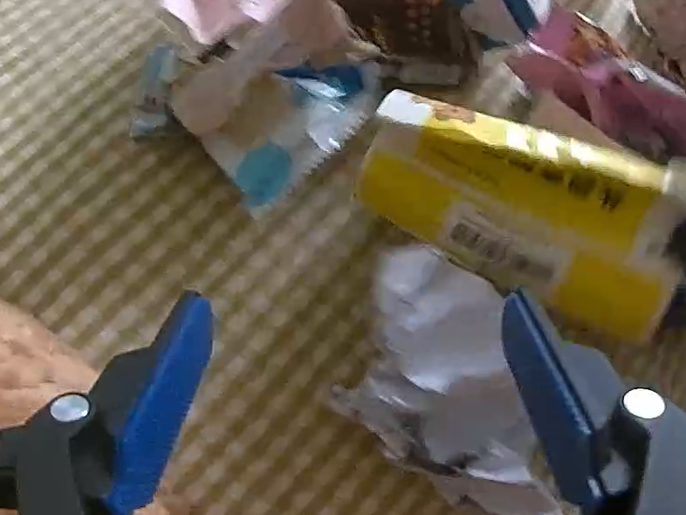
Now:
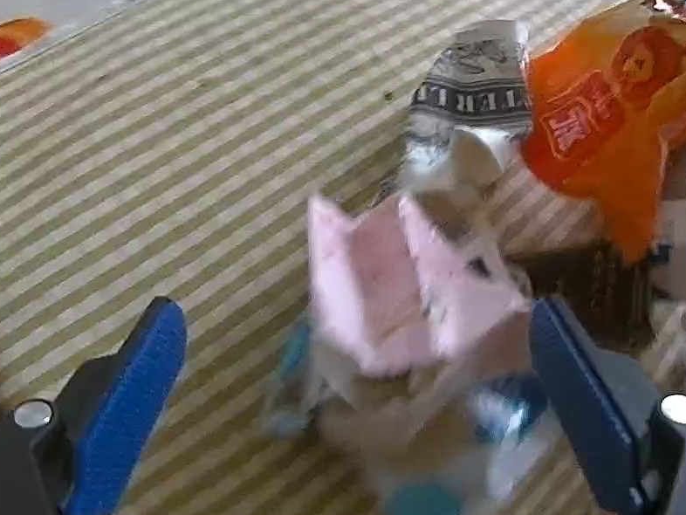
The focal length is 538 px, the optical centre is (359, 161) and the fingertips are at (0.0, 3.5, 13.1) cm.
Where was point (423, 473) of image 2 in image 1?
[262, 138]
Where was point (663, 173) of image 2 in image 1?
out of view
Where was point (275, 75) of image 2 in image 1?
out of view
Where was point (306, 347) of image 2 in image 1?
[161, 66]
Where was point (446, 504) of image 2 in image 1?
[281, 161]
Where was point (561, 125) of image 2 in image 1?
out of view
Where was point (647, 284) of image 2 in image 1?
[462, 25]
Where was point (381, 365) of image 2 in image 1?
[208, 40]
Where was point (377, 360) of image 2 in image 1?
[206, 39]
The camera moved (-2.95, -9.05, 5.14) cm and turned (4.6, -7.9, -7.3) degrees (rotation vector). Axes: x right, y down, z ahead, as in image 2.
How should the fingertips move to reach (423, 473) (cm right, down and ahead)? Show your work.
In image 1: (262, 138)
Lens distortion: too large to triangulate
Depth ≈ 14.4 cm
Right of the camera ≈ 2.0 cm
Down from the camera ≈ 9.6 cm
From the fingertips = (right, down, depth) - fingertips = (2.0, 9.6, 14.4) - (0.0, 3.5, 13.1) = (2.0, 6.1, 1.3) cm
Between the fingers? no
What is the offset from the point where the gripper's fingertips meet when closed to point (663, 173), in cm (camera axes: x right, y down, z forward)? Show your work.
In image 1: out of view, so can't triangulate
Depth ≈ 19.5 cm
Right of the camera ≈ 12.4 cm
Down from the camera ≈ 0.5 cm
From the fingertips = (right, down, depth) - fingertips = (12.4, 0.5, 19.5) - (0.0, 3.5, 13.1) = (12.4, -3.0, 6.4) cm
Between the fingers? no
